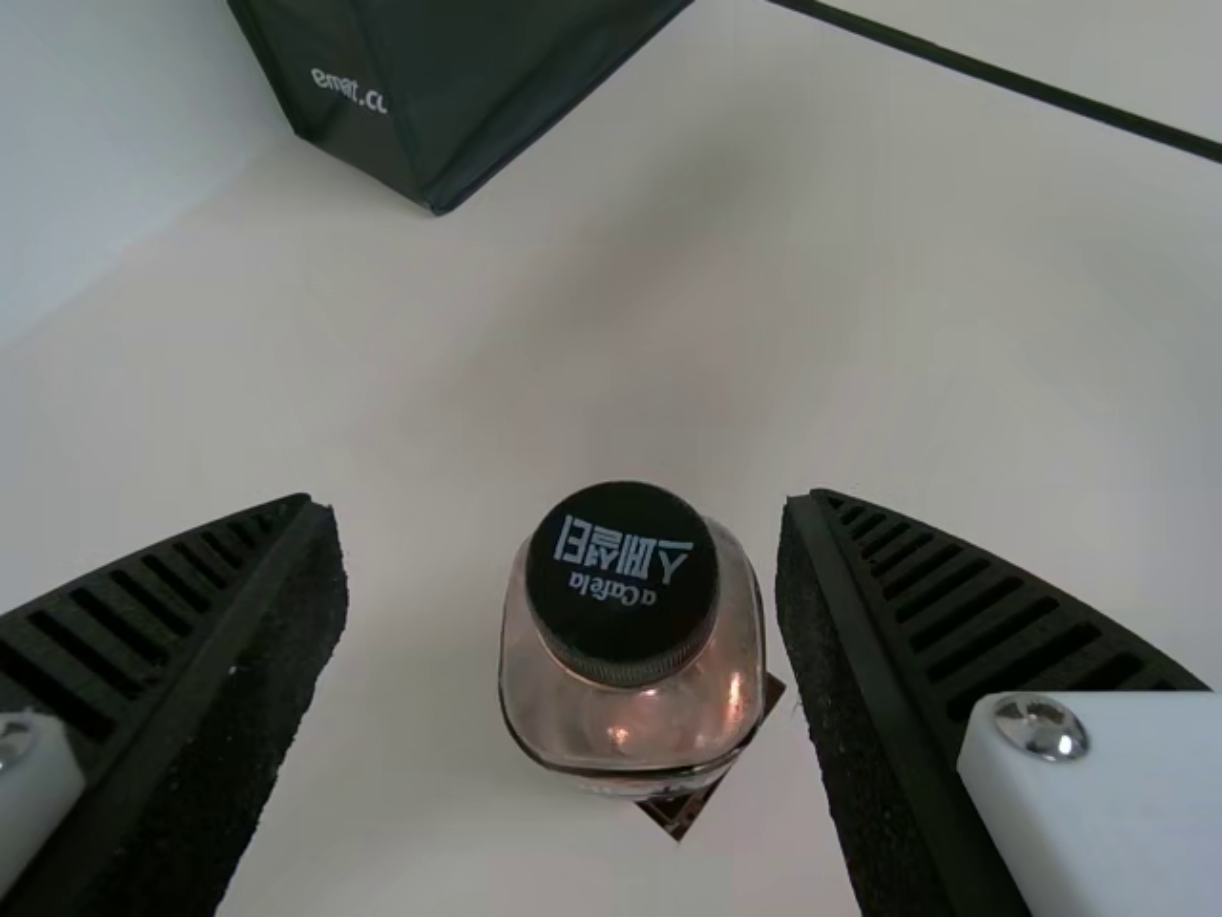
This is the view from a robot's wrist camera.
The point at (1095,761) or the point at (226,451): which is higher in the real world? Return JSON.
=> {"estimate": "point at (1095,761)"}
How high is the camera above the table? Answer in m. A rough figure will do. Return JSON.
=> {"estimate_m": 0.31}
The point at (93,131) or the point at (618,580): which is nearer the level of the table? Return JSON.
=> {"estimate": "point at (93,131)"}
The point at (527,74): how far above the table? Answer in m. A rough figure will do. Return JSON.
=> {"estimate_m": 0.04}
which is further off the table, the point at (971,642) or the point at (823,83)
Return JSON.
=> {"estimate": "point at (971,642)"}
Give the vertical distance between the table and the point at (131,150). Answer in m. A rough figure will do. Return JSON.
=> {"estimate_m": 0.04}
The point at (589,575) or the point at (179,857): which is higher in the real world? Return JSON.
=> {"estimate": "point at (179,857)"}
